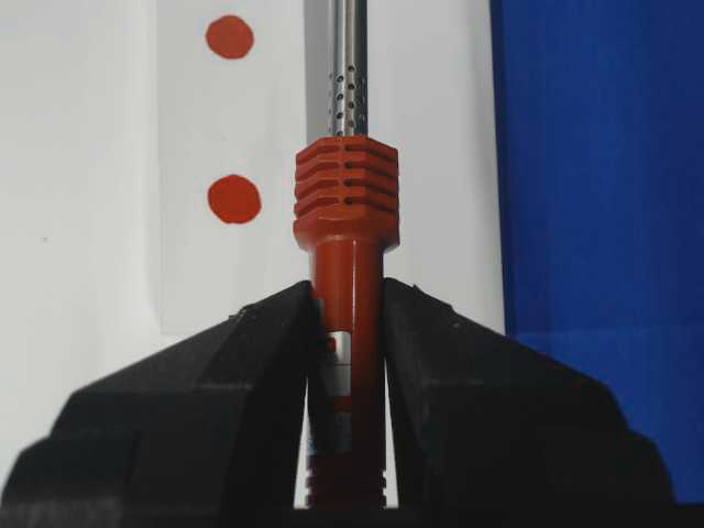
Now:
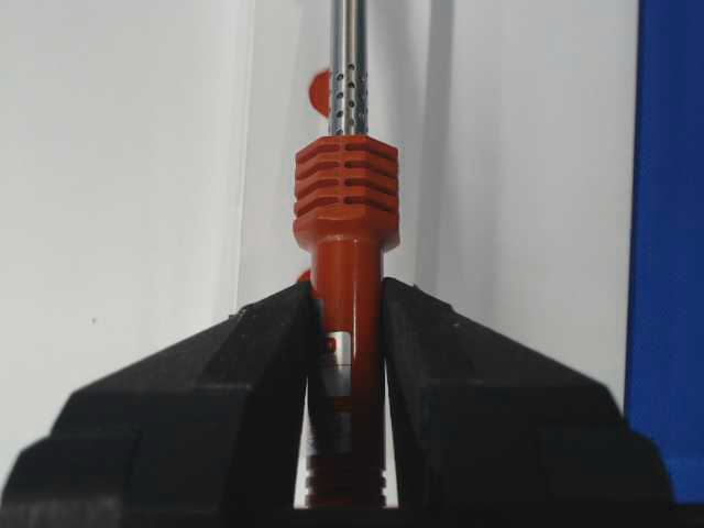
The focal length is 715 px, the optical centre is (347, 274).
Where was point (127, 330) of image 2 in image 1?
[76, 248]
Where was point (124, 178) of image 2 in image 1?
[65, 123]
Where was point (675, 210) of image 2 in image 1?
[538, 124]
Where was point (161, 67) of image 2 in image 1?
[89, 31]
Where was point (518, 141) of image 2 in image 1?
[396, 73]
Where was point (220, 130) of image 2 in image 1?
[142, 79]
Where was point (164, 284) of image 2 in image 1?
[104, 208]
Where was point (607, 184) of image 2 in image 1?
[476, 105]
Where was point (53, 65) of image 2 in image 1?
out of view
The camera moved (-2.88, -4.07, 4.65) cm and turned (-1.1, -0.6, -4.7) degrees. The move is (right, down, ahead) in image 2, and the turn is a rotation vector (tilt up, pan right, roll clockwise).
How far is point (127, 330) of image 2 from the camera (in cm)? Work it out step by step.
In image 1: (76, 248)
Lens distortion: small
Corrected for the turn = (76, 248) rotated by (1.1, 0.6, 4.7) degrees = (88, 213)
Parallax in y = 213 - 330 = -117 px
Pixels from centre = 213 - 274 = -61 px
Depth = (focal length × move down - pixels from centre × move ahead) / parallax = (715 × (-4.07) - (-61) × 4.65) / (-117) = (-2910.05 - (-283.65)) / (-117) = -2626.4 / (-117) = 22.4 cm
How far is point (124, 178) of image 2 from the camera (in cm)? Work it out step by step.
In image 1: (65, 123)
Lens distortion: small
Corrected for the turn = (65, 123) rotated by (1.1, 0.6, 4.7) degrees = (86, 87)
Parallax in y = 87 - 178 = -91 px
Pixels from centre = 87 - 274 = -187 px
Depth = (focal length × move down - pixels from centre × move ahead) / parallax = (715 × (-4.07) - (-187) × 4.65) / (-91) = (-2910.05 - (-869.55)) / (-91) = -2040.5 / (-91) = 22.4 cm
